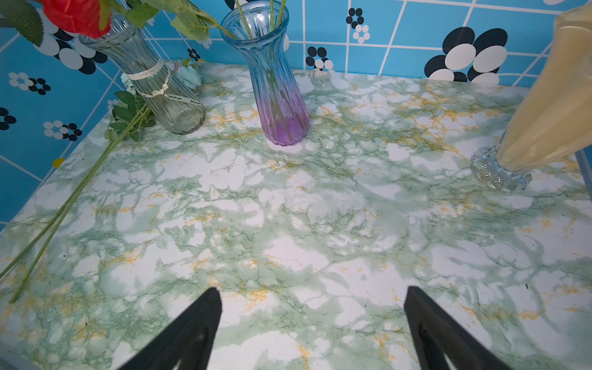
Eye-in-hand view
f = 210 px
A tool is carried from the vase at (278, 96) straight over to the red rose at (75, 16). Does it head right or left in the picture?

Left

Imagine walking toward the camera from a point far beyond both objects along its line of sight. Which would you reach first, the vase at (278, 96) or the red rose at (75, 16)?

The vase

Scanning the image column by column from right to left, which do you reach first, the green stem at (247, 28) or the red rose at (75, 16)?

The green stem

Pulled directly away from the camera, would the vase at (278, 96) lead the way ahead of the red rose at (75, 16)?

Yes

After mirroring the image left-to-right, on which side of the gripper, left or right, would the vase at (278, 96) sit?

Right

